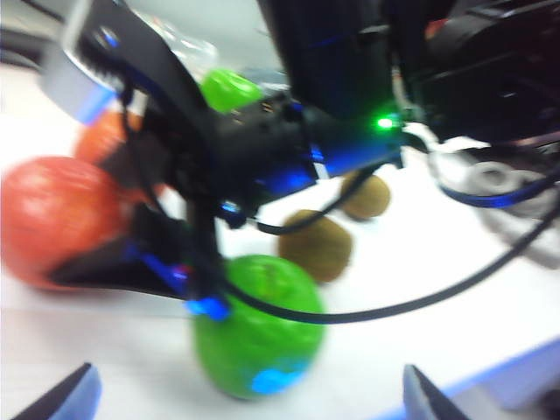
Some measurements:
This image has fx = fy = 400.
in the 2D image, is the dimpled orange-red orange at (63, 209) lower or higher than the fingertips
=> higher
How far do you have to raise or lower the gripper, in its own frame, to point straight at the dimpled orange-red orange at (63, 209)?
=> down: 0.023 metres
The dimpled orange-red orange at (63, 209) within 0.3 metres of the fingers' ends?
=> yes
